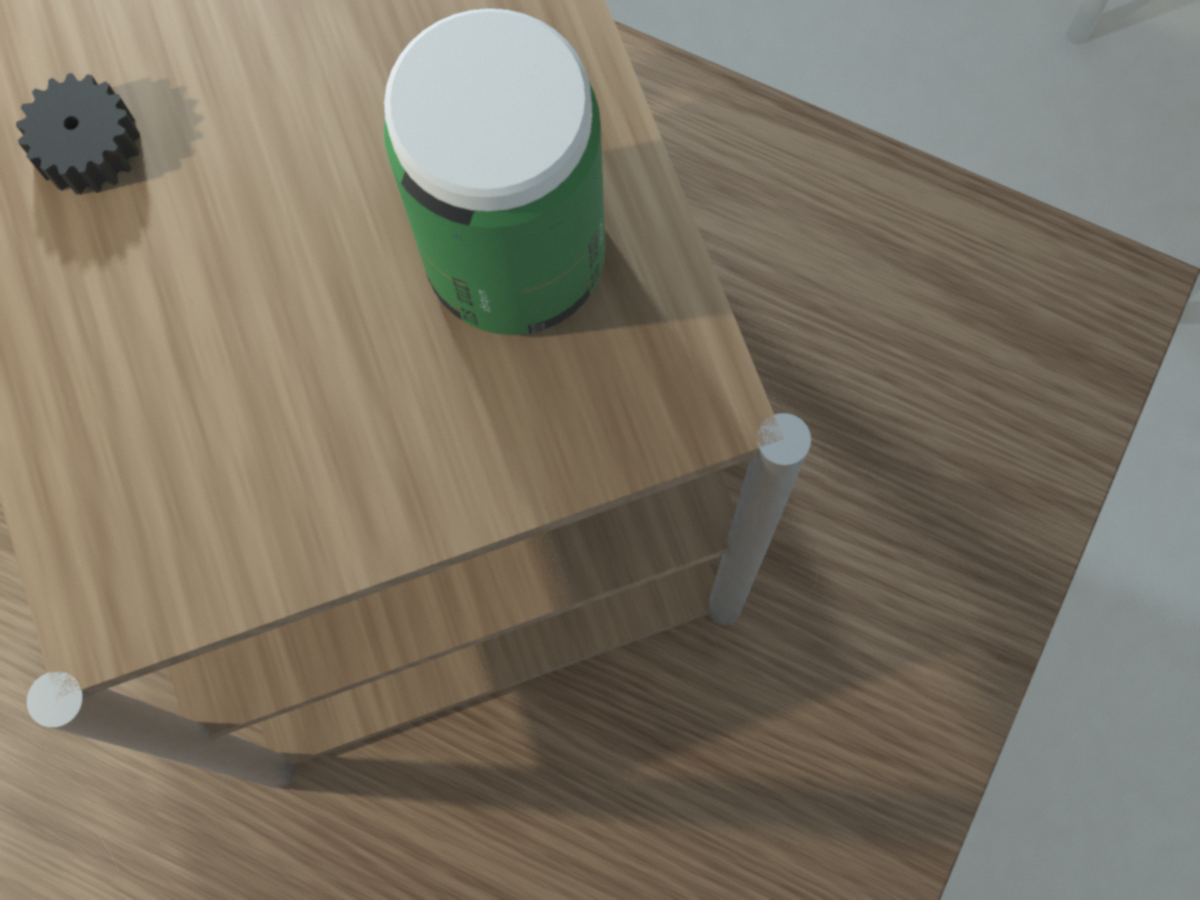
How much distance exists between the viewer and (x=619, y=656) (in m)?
1.016

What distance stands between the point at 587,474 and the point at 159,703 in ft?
1.616

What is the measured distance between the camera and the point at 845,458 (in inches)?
41.20

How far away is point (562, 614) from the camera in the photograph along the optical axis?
101.0cm

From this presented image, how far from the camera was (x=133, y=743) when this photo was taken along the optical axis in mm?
692

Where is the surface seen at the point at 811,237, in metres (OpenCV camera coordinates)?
(0.142, -0.142, 1.086)

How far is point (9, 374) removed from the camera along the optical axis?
2.112ft

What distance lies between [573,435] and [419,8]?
0.198 m

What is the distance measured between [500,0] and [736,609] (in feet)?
1.377

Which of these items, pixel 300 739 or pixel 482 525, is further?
pixel 300 739

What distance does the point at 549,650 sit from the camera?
1004mm

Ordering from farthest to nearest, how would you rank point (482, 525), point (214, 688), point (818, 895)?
point (818, 895) > point (214, 688) > point (482, 525)

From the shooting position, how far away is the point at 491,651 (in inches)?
39.54

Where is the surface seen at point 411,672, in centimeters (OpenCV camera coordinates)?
(-11.6, 13.7, 100.2)

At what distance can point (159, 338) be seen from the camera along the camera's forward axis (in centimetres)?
64.6

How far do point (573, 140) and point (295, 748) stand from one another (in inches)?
22.72

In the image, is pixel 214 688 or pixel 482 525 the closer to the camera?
pixel 482 525

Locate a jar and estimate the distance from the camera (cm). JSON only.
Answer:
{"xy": [499, 168], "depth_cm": 51.7}
